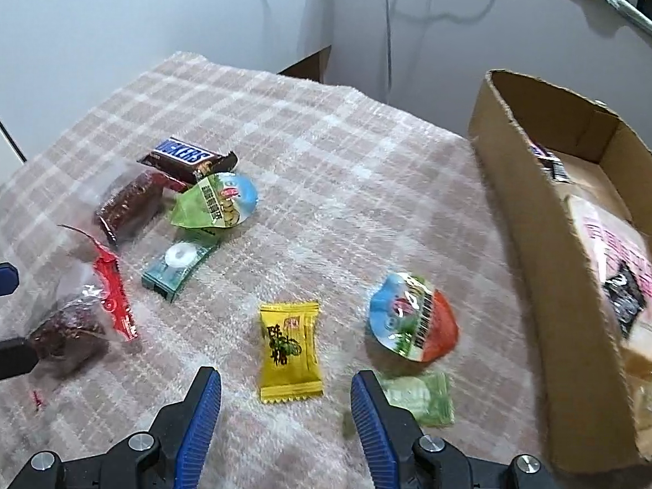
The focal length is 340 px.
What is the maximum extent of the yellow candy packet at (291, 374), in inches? I'd say 1.7 inches.
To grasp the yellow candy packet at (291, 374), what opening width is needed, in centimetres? Looks like 2.2 centimetres.
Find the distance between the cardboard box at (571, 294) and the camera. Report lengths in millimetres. The depth is 105 millimetres.
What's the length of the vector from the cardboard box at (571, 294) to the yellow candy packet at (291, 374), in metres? Estimated: 0.128 metres.
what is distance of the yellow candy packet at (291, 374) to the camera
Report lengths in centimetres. Estimated at 14.3 centimetres.
